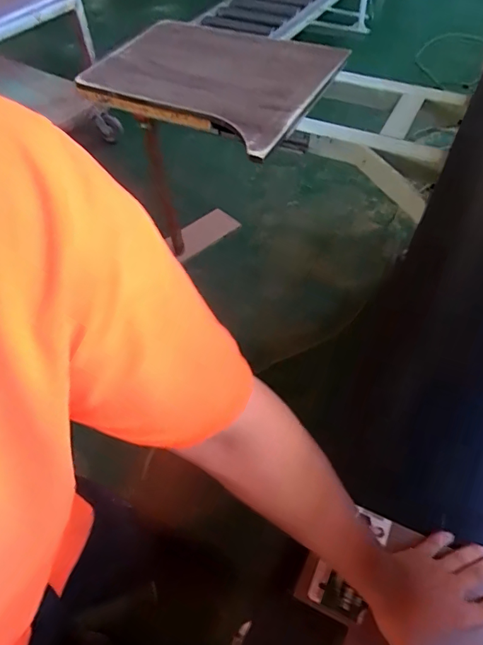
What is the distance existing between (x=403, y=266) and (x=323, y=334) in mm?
395

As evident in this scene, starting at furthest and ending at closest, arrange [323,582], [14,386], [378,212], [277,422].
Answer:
[378,212] → [323,582] → [277,422] → [14,386]

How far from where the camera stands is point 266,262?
2036 millimetres

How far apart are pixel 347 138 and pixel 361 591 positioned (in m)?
0.939

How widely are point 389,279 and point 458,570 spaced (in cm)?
124.2

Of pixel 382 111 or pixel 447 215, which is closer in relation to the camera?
pixel 382 111

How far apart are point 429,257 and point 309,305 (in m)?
0.532

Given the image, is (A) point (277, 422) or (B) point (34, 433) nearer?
(B) point (34, 433)

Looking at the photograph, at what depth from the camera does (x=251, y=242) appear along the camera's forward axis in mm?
2095

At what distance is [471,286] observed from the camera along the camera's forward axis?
132.5 cm

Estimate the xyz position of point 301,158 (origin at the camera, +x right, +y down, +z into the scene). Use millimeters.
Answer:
(265, -730, 2086)

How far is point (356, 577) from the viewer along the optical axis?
422 millimetres

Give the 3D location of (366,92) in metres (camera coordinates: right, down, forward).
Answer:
(0.320, -0.587, 1.200)

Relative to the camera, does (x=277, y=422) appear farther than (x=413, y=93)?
No

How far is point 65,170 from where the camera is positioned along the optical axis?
0.211 meters

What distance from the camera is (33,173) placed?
0.201 metres

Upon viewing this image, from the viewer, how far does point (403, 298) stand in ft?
5.131

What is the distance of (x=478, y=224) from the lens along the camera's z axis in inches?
50.02

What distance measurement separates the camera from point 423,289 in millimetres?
1498

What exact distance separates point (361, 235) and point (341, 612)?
1738 millimetres

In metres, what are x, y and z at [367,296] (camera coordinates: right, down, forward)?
(0.453, -0.092, 1.683)

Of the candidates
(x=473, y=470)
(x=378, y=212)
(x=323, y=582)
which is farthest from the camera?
(x=378, y=212)

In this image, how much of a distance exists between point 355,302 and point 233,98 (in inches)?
34.71
